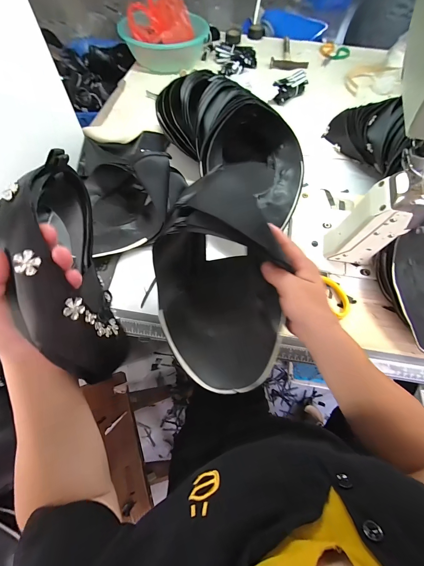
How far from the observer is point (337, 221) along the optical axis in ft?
1.559

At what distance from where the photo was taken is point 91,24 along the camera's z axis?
1923mm

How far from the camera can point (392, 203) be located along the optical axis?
0.316m

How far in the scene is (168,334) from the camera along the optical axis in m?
0.331

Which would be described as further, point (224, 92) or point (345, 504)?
point (224, 92)

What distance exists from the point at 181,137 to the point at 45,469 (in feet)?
1.874

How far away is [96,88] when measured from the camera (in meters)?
0.940

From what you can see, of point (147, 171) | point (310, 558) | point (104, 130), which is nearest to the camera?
point (310, 558)

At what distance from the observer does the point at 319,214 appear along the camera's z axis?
1.625ft

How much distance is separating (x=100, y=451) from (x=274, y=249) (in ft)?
1.032

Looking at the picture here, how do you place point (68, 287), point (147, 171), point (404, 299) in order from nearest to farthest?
point (68, 287)
point (404, 299)
point (147, 171)

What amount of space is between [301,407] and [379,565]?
93.7 centimetres

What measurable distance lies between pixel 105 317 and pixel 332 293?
0.358 m

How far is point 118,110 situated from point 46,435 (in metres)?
0.870

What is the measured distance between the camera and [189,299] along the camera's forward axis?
355mm

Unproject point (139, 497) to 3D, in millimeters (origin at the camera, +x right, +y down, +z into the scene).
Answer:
(-159, 470, 564)

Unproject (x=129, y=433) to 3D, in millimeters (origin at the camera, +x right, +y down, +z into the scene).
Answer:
(-201, 366, 624)

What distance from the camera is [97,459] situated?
0.964 ft

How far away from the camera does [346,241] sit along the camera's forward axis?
1.314 ft

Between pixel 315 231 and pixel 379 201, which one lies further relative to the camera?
pixel 315 231

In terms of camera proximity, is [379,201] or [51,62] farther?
[51,62]

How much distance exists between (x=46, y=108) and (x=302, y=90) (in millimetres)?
753

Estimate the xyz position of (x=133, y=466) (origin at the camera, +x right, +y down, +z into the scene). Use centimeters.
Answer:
(-18.1, 42.1, 59.2)
